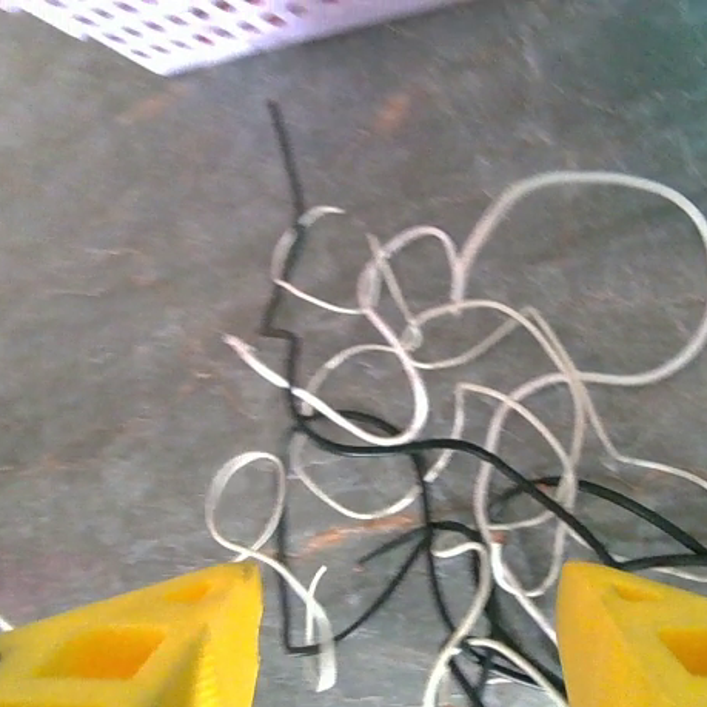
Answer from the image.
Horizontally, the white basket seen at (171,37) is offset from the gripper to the left.
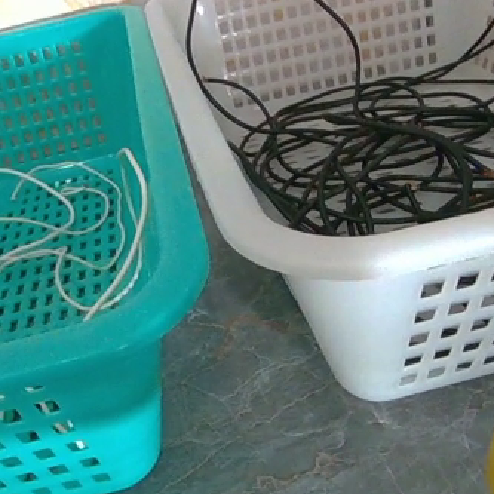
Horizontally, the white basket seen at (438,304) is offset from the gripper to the right.
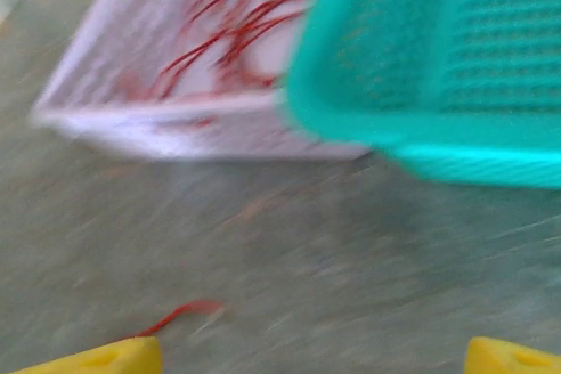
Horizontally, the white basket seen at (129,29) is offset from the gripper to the left.
